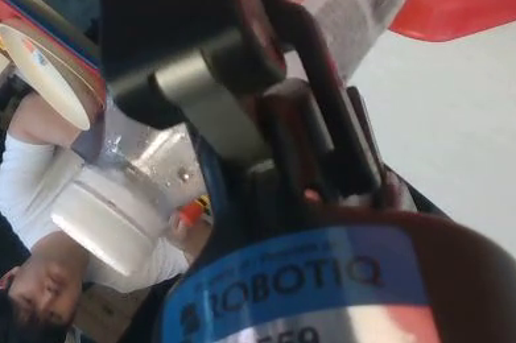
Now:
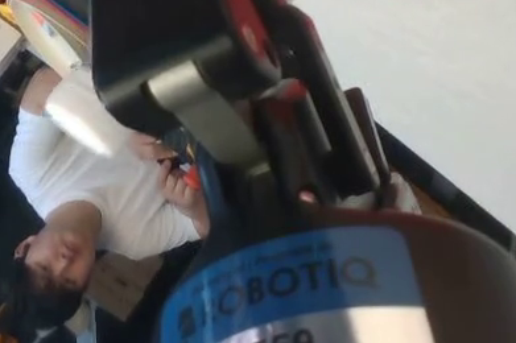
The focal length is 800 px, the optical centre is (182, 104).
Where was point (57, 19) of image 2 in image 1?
[48, 46]
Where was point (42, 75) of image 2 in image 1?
[31, 101]
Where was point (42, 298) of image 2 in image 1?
[25, 332]
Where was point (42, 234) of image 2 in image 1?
[27, 265]
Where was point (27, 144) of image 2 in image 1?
[13, 172]
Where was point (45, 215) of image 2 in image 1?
[31, 246]
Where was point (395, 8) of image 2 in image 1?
[430, 58]
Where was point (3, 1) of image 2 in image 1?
out of view
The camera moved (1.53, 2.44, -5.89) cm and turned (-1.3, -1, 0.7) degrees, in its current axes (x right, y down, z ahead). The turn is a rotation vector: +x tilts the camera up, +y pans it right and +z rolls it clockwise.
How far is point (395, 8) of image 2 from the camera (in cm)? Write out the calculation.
Match in image 1: (430, 58)
Lens distortion: small
With the camera's turn undone = (430, 58) rotated by (1.3, 1, -0.7) degrees = (445, 36)
Shift in x = 445 - 395 = 50 px
Pixels from centre = 445 - 182 = 263 px
Depth = (focal length * move right - pixels from centre * move ahead) / shift = (800 * 1.53 - 263 * (-5.89)) / 50 = (1224 - (-1549.07)) / 50 = 2773.07 / 50 = 55.5 cm
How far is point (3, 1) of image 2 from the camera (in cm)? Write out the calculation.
Match in image 1: out of view, so can't triangulate
Depth ≈ 145.9 cm
